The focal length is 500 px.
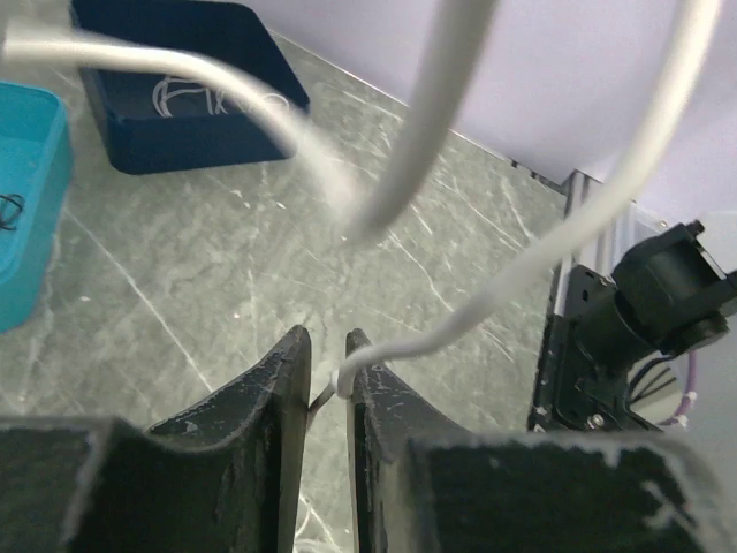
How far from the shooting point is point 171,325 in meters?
0.360

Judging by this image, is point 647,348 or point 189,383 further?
point 647,348

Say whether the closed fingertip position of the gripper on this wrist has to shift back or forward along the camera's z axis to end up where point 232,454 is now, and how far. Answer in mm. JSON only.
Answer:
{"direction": "back", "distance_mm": 93}

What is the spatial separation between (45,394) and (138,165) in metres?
0.208

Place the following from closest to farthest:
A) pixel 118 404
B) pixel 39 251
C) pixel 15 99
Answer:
pixel 118 404, pixel 39 251, pixel 15 99

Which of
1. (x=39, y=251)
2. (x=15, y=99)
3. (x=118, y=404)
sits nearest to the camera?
(x=118, y=404)

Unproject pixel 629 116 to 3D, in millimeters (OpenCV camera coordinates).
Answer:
(318, -195, 617)

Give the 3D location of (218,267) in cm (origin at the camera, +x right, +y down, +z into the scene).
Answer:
(-12.3, -0.7, 40.2)

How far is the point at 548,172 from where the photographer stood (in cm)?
70.0

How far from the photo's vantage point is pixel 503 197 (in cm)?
59.7

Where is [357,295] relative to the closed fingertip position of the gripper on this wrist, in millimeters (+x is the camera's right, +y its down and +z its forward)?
(2, -2, 288)

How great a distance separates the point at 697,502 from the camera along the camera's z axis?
0.104ft

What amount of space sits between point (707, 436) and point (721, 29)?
0.412 metres

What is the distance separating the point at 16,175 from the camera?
1.256ft

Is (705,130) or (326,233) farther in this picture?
(705,130)

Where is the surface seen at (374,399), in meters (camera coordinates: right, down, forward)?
(0.001, 0.022, 0.090)

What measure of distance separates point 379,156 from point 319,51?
0.786 feet

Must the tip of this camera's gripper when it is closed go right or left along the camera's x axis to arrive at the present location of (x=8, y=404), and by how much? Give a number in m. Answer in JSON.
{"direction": "left", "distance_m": 0.209}

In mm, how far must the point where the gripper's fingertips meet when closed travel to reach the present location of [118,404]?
234

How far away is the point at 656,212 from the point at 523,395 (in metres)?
0.406

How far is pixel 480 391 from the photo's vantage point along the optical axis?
1.385ft

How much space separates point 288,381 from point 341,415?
27.8 cm

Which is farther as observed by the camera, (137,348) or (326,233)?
(326,233)

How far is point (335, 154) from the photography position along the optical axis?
537 mm

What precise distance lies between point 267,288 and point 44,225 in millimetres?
167

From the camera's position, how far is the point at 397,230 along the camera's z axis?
501 millimetres

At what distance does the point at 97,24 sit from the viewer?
0.482 meters
